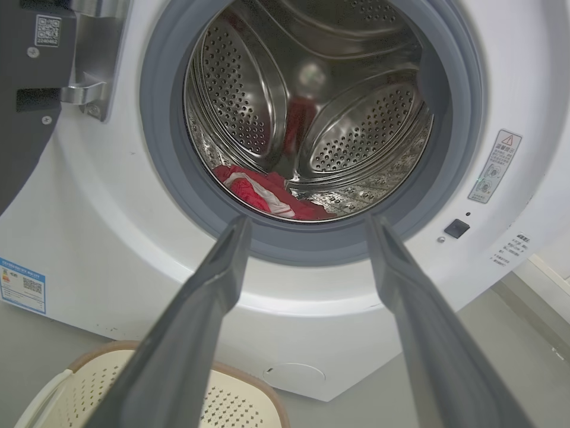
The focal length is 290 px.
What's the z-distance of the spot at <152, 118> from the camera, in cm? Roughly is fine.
about 30 centimeters
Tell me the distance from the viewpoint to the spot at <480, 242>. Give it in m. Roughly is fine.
about 0.33 meters
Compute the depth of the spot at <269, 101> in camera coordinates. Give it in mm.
about 648 millimeters
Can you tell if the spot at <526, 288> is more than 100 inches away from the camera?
no
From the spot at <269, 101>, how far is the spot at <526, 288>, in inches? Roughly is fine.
about 66 inches
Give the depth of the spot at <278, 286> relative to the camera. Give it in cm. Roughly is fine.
about 43 centimeters
